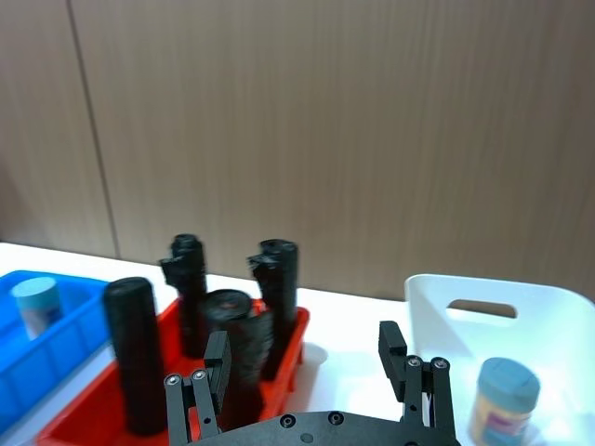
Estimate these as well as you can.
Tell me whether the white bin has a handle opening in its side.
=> Yes, it does
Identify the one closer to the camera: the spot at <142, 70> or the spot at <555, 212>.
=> the spot at <555, 212>
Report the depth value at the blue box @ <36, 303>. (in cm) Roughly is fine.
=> approximately 46 centimetres
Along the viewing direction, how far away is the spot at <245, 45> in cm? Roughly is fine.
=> approximately 52 centimetres
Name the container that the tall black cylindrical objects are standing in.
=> The red bin
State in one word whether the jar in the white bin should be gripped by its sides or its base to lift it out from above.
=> Sides
